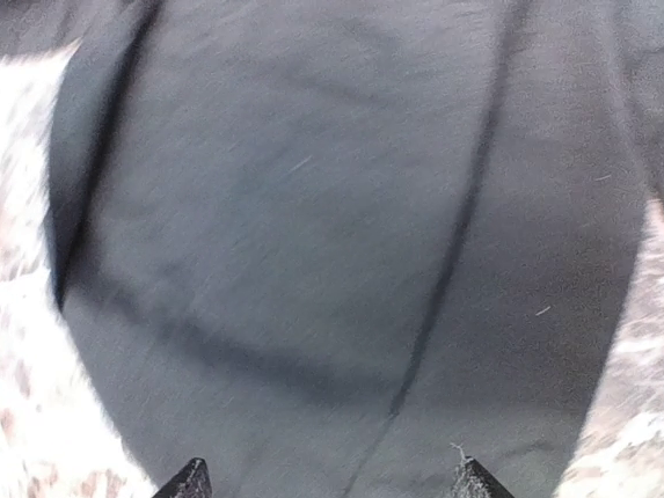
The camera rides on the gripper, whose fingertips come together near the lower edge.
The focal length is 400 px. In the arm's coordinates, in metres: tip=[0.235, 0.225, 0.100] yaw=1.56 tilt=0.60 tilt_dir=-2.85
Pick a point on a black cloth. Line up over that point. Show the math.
Black cloth: at (349, 220)
Spot straight below the gripper: (369, 410)
Offset right in the picture ≈ -0.009 m
Offset up in the picture ≈ 0.092 m
Picture right, in the arm's axes = (cos(yaw), sin(yaw)) = (cos(1.56), sin(1.56)) = (0.011, 1.000)
Picture up, in the arm's axes = (-sin(yaw), cos(yaw)) = (-1.000, 0.011)
Move = offset right × picture right + offset up × picture up = -0.009 × (0.011, 1.000) + 0.092 × (-1.000, 0.011) = (-0.092, -0.008) m
Target = tip + move = (0.235, 0.225) + (-0.092, -0.008) = (0.143, 0.217) m
Distance to move = √((-0.092)² + (-0.008)²) = 0.092 m
Already lined up (within 0.02 m)? 0.092 ≥ 0.02, so no
